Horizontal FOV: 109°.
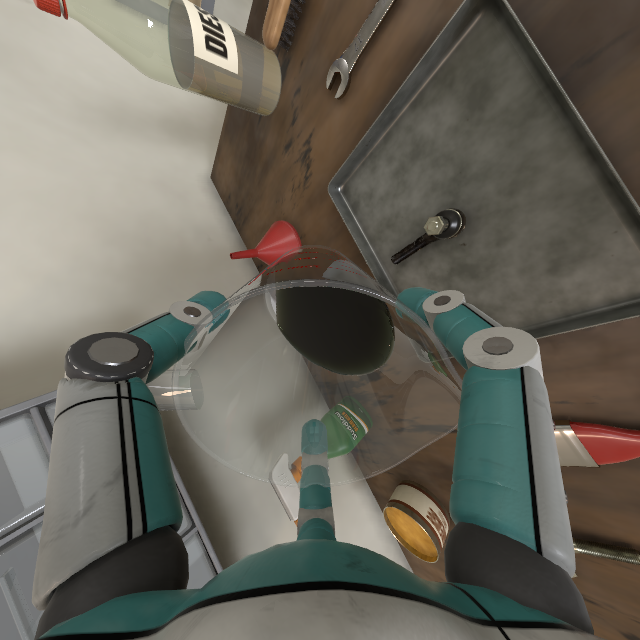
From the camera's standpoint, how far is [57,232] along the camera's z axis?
1.302 feet

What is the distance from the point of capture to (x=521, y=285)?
0.245 meters

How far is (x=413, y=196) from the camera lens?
0.290m

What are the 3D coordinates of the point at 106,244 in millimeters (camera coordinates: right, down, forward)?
(-408, -144, 432)

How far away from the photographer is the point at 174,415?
400mm

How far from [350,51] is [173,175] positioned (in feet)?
1.615

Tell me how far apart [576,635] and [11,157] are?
755mm

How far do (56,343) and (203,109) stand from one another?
775 mm

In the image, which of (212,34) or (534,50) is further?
(212,34)

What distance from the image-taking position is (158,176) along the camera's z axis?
0.540m

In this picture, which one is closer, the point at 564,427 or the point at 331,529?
the point at 331,529

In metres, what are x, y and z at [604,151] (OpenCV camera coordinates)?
(0.233, -0.138, 0.185)

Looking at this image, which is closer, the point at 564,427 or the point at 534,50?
the point at 534,50

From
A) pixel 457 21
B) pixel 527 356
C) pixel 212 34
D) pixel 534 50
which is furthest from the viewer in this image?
pixel 212 34

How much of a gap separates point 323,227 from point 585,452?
0.446m

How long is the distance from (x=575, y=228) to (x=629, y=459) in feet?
0.766

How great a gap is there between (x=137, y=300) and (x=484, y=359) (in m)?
0.538

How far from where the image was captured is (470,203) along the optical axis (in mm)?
253

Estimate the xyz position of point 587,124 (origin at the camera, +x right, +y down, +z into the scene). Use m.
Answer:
(0.221, -0.161, 0.186)

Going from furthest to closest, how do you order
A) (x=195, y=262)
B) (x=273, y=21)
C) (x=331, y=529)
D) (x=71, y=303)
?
(x=195, y=262) → (x=71, y=303) → (x=273, y=21) → (x=331, y=529)

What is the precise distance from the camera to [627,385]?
0.711 feet

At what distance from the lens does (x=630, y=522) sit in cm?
24.7

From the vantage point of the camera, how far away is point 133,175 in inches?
19.96
